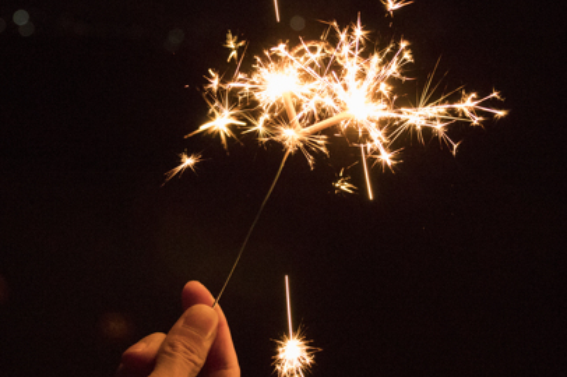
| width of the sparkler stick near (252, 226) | 0.2 centimeters |
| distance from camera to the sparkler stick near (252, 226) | 26.7 centimeters |
